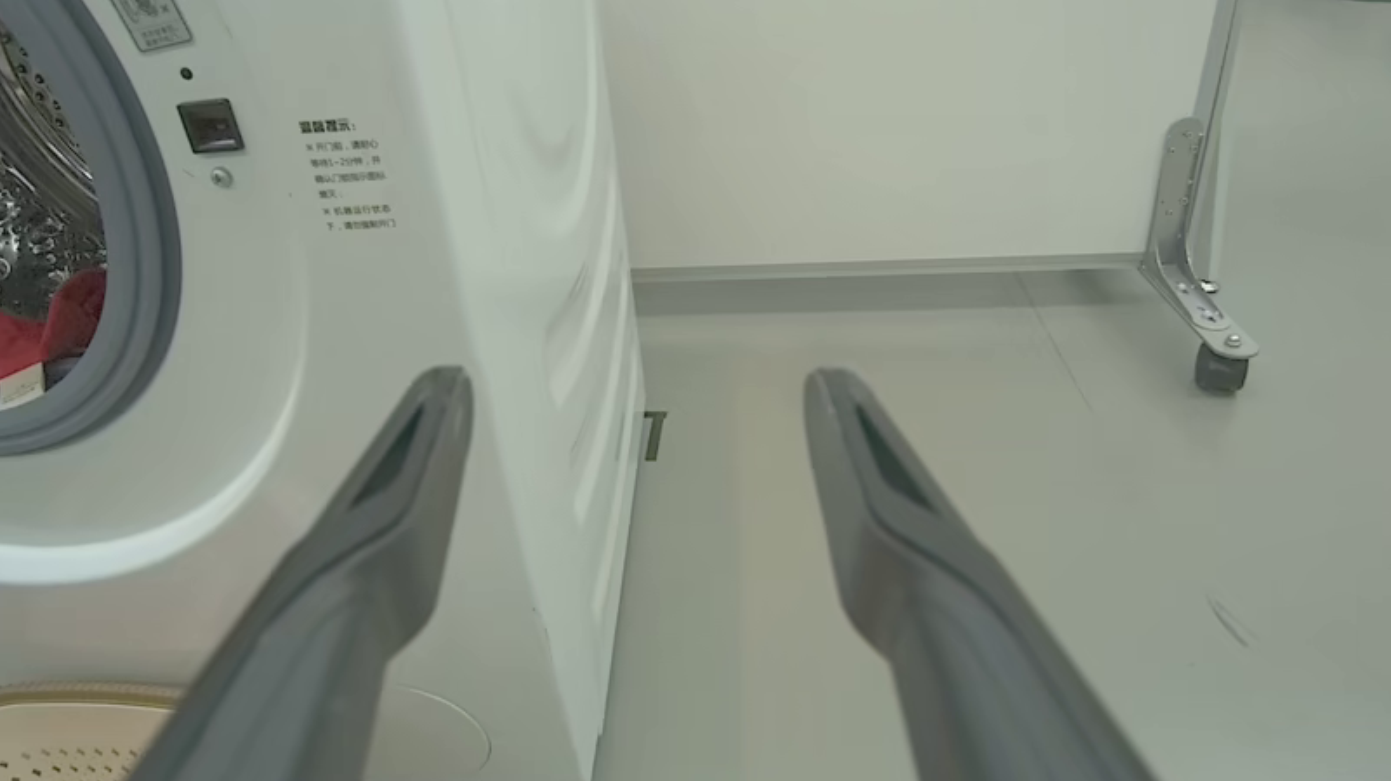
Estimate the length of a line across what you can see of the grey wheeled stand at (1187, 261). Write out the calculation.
Real size ≈ 24.7 cm
Endpoints: (1163, 154), (1217, 392)
Size in the image = √((1217 - 1163)² + (392 - 154)²) = 244 px
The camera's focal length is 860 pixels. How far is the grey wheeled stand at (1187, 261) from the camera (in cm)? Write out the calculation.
Depth = focal length · real size / size in the image = 860 · 24.7 / 244 = 87.1 cm
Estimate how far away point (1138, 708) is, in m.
0.559
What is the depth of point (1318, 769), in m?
0.507
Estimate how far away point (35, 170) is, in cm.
64.9
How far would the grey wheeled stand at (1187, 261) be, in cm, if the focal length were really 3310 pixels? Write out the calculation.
Depth = focal length · real size / size in the image = 3310 · 24.7 / 244 = 335.1 cm
